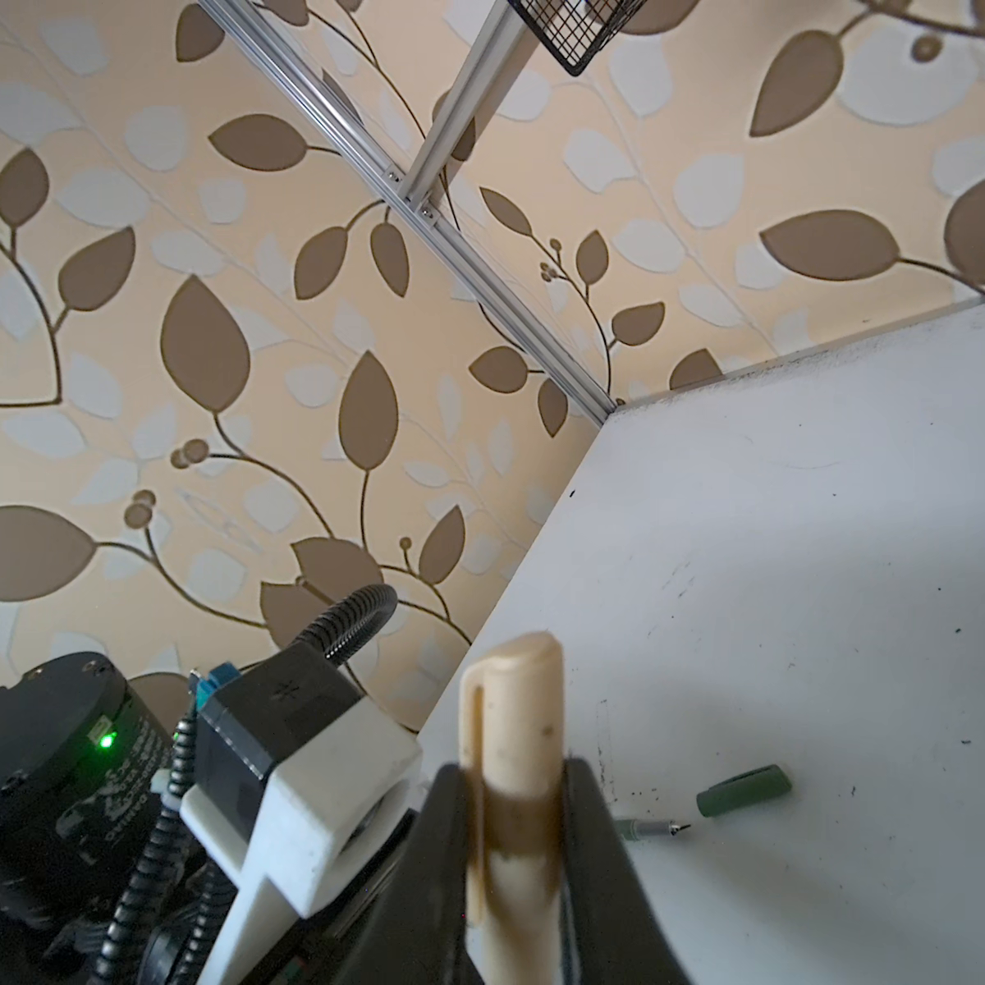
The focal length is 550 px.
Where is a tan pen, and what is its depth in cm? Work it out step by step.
Location: (511, 685)
Edge pixels: (470, 808), (561, 808)
Span in the image = 561 - 470 = 91 px
Real span: about 1.4 cm
Depth = focal length * real span / span in the image = 550 * 1.4 / 91 = 8.5 cm
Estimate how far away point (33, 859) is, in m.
0.161
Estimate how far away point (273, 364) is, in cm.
71.0
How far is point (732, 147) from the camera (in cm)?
49.1
